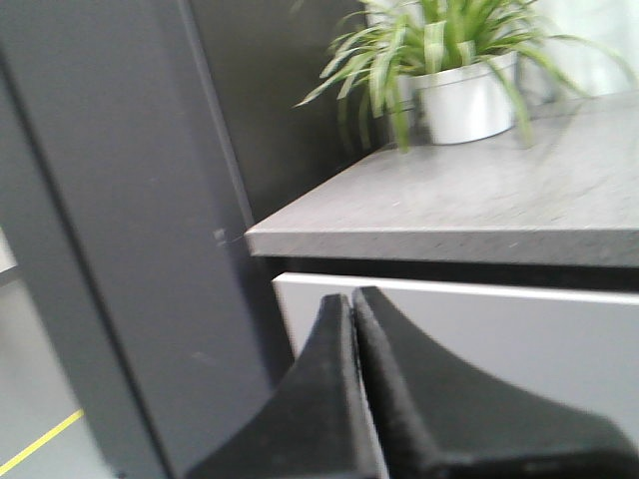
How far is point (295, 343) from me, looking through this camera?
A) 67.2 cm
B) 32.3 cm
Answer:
A)
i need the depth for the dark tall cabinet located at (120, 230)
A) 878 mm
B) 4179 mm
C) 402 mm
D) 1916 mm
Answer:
A)
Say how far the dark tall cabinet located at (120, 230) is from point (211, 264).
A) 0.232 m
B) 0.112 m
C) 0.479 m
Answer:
A)
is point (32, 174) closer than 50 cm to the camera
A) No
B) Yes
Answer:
A)
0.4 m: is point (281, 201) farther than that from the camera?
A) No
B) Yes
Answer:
B)
